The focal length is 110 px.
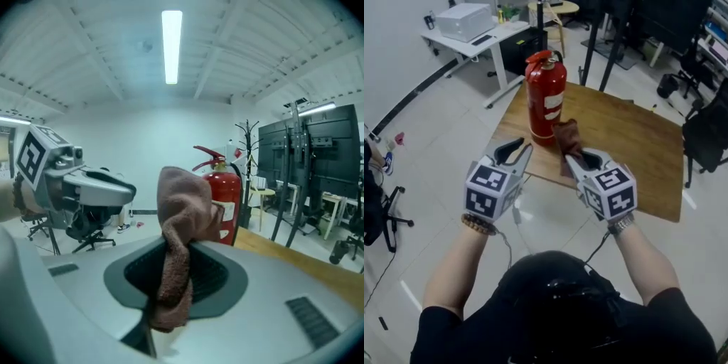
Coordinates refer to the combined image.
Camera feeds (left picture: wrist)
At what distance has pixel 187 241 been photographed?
94 millimetres

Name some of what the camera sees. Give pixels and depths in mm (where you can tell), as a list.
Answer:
- cloth (183,214)
- extinguisher (227,203): 286 mm

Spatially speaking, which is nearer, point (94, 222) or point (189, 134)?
point (94, 222)

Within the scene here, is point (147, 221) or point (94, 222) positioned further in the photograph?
point (147, 221)

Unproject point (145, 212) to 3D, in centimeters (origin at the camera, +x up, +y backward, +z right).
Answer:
(-70.9, -237.5, -85.1)

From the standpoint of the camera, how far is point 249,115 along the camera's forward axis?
2.15 m

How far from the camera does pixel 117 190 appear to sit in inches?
5.33

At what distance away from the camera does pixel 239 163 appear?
4.243ft

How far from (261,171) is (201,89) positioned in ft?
6.51

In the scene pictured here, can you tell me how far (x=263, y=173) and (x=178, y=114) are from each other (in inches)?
79.33

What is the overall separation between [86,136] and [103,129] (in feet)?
1.65

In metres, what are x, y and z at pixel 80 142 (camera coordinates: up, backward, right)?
(0.959, -1.907, -2.460)

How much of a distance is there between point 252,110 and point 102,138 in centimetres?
367.4

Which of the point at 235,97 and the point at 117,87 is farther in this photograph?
the point at 235,97

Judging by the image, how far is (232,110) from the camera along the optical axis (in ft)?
7.32

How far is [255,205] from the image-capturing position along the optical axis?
247.1 centimetres

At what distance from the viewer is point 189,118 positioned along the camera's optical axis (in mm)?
2172

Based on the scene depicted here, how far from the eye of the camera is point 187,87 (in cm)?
193.4
